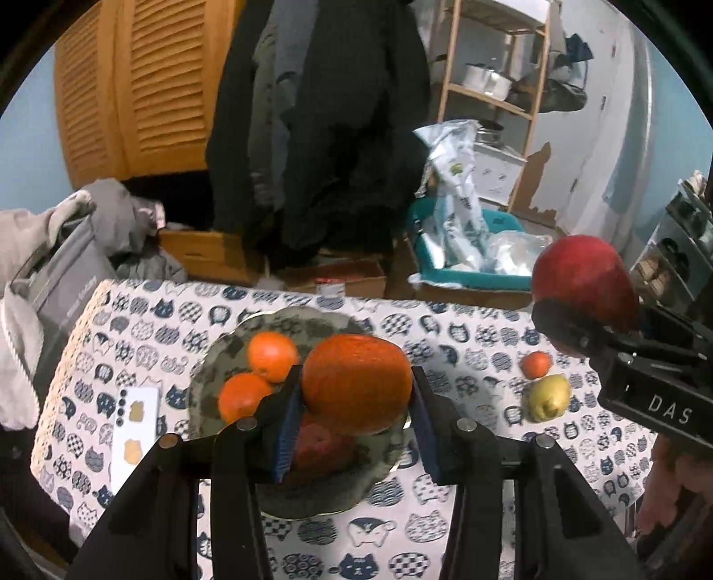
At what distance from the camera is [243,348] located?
13.60 inches

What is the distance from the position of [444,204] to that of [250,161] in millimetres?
415

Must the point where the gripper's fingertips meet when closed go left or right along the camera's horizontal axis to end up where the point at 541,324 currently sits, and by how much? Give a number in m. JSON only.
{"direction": "right", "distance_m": 0.095}

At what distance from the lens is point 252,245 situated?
79.4 centimetres

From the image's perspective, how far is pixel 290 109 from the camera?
40.1cm

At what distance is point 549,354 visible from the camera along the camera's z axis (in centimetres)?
38.5

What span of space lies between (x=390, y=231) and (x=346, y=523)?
0.629 m

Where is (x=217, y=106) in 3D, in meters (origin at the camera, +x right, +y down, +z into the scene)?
(-0.282, -0.402, 0.406)

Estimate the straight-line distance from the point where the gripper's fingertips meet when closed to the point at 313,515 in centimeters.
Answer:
16.6

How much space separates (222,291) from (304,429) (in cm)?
25.7

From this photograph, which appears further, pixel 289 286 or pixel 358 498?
pixel 289 286

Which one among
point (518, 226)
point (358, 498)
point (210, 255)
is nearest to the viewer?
point (358, 498)

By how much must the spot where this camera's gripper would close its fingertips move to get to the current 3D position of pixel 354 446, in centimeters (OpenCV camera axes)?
(0.1, 11.3, 11.9)

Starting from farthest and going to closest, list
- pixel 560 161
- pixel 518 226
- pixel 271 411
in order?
pixel 560 161 > pixel 518 226 > pixel 271 411

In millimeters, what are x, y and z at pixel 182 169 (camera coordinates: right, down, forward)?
(-458, -349, 559)

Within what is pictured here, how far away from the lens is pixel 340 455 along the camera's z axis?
23.0 centimetres

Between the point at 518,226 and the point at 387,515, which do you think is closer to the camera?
the point at 387,515

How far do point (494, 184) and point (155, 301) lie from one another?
87.5 cm

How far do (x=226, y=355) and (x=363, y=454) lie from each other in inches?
8.49

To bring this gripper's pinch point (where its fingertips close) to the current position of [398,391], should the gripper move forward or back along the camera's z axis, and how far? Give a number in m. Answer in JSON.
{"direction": "back", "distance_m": 0.034}

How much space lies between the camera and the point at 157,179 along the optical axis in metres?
0.679

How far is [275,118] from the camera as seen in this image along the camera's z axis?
1.353ft

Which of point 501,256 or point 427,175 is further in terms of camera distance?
point 501,256

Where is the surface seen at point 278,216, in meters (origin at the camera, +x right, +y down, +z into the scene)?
(-0.173, -0.192, 0.587)

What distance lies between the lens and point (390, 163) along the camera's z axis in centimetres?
52.8

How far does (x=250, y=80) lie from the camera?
0.368 m

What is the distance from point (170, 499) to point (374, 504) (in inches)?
10.19
